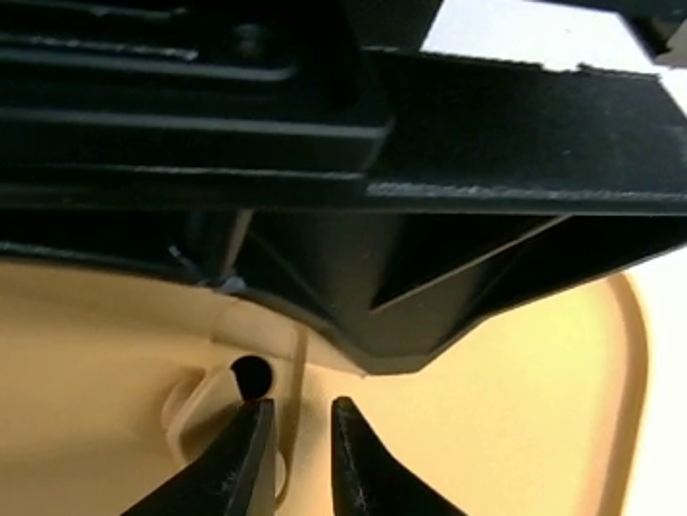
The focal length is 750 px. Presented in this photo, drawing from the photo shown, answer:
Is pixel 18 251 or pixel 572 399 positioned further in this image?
pixel 572 399

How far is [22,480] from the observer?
131mm

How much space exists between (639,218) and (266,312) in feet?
0.235

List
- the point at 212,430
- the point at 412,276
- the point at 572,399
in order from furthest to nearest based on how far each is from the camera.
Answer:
the point at 572,399 → the point at 212,430 → the point at 412,276

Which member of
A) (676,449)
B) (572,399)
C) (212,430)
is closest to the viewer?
(212,430)

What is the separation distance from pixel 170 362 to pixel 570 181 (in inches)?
3.37

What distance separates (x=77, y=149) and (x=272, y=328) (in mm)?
94

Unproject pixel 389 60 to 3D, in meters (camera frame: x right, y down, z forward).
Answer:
(0.005, -0.021, 0.083)

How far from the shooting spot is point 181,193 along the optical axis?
0.063m

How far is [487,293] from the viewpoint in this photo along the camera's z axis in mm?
131

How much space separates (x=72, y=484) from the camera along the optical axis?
0.134 metres

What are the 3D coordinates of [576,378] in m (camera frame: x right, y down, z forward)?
(0.053, 0.027, 0.172)

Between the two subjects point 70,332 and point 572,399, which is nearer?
point 70,332

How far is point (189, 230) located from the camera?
76mm

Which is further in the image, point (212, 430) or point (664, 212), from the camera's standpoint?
point (212, 430)

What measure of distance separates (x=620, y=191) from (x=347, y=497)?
0.163ft

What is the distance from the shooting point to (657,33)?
0.281 feet

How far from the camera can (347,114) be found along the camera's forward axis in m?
0.064

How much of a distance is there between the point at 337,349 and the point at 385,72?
2.55 inches

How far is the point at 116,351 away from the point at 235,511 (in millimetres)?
59

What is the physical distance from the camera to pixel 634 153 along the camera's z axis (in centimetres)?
9.0

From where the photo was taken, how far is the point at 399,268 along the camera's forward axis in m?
0.115

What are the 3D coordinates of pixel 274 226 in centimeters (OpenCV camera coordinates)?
(-0.9, -0.4, 9.7)
